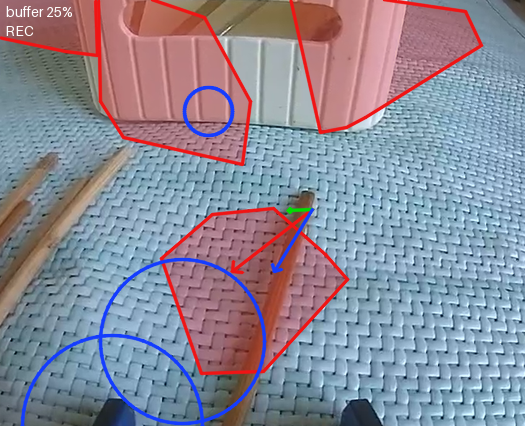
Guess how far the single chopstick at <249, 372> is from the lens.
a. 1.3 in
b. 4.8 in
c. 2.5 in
b
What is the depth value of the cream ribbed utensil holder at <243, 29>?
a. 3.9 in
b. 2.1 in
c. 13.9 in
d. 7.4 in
d
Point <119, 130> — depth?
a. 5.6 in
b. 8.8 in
b
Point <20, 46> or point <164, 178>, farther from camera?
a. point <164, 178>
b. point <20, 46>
b
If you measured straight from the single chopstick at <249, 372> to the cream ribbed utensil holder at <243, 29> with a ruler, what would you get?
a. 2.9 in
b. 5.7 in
b
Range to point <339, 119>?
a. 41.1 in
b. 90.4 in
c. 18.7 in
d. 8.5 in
d
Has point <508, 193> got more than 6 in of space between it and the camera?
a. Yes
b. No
a
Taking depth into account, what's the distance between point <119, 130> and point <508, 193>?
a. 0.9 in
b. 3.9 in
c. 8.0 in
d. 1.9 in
c
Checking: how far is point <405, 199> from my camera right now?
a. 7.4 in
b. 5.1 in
a
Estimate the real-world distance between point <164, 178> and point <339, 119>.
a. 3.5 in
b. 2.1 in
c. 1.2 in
a
